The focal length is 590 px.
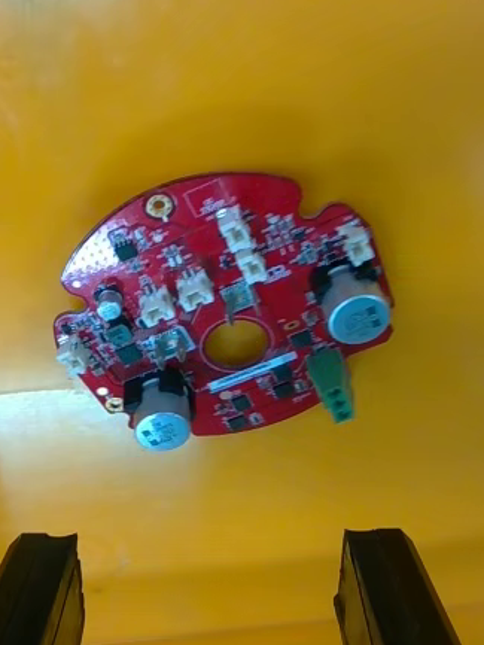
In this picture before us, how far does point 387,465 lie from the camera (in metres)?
0.211

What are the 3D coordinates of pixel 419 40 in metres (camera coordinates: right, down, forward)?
(0.043, -0.069, 0.139)

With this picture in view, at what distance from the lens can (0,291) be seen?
0.167m

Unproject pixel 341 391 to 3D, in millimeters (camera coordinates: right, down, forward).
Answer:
(28, 19, 168)

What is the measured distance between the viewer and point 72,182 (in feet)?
0.498

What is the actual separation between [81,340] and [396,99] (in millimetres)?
106

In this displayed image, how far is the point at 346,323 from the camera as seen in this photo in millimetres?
150

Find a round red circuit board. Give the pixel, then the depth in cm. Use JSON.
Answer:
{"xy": [224, 321], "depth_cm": 16.5}

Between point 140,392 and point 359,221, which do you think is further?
point 140,392

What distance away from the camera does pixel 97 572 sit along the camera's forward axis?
23.2 centimetres

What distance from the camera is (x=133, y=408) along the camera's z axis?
0.556ft

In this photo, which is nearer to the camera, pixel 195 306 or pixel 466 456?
pixel 195 306

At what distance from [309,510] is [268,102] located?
0.146 meters

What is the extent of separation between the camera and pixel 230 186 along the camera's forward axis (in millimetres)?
144

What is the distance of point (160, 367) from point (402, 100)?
0.098 m

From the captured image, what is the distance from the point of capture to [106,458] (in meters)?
0.202

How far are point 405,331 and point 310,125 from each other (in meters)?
0.071

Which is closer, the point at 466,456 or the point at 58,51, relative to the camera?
the point at 58,51
